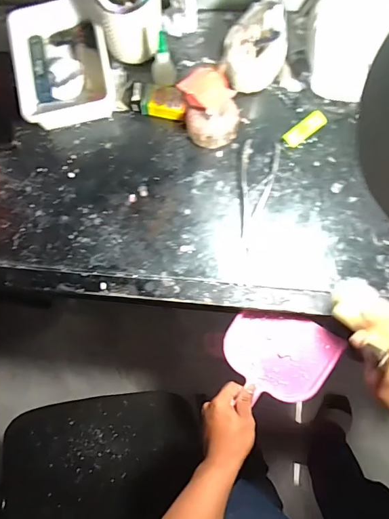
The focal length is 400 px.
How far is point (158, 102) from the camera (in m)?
0.630
